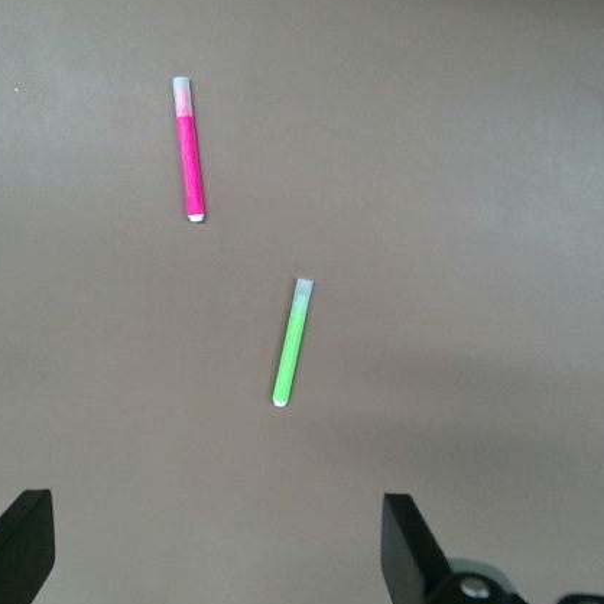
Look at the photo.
Along the camera's viewing axis, the green pen @ (294, 343) is 56 cm out.
The left/right displacement of the green pen @ (294, 343) relative to the tool tip is 5 cm right.
The straight-line distance between the gripper tips and the magenta pen @ (190, 152) is 42 cm.
